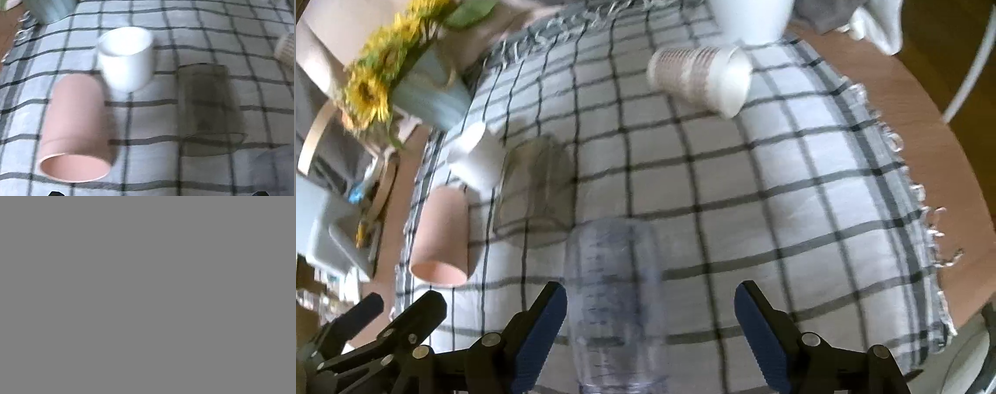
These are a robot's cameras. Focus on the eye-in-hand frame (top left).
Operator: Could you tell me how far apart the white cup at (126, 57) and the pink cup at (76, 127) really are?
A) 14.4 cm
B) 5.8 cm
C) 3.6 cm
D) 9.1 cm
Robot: D) 9.1 cm
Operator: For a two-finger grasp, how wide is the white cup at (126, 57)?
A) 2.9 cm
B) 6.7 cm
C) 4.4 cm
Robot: B) 6.7 cm
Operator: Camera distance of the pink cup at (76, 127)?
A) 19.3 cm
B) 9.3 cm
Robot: A) 19.3 cm
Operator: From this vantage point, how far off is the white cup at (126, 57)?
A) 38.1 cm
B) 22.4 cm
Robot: B) 22.4 cm
